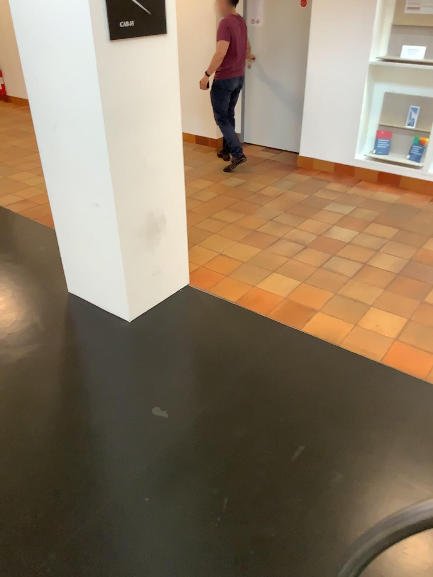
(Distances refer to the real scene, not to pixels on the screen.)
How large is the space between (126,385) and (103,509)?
723 millimetres

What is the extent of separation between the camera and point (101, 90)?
2.35m

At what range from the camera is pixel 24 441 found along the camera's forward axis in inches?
88.0

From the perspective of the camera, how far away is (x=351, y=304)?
10.5ft

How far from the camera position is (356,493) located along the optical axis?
2.00 metres

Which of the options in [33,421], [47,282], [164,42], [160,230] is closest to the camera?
[33,421]

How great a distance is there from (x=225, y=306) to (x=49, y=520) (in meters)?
1.67

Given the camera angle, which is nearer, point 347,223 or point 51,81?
point 51,81

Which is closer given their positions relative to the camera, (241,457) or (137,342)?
(241,457)

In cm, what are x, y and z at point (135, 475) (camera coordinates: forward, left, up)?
(208, 35, -84)

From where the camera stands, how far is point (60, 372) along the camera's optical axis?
2.65m

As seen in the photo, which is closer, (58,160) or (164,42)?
(164,42)

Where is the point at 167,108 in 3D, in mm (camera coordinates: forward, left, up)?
(2699, 274, 982)

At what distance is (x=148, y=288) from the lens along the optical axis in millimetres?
3082

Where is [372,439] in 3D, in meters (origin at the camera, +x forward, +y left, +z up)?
(2.24, -0.73, -0.74)

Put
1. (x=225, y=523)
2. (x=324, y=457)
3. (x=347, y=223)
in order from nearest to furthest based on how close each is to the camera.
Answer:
1. (x=225, y=523)
2. (x=324, y=457)
3. (x=347, y=223)

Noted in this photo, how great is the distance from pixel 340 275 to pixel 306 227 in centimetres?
81

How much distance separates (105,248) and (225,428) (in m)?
1.26

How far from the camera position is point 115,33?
7.45 ft

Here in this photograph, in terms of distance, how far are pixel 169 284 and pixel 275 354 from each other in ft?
3.02

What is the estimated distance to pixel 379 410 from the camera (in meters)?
2.39

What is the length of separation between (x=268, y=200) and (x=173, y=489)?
10.7ft

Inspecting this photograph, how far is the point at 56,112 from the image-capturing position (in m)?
2.57
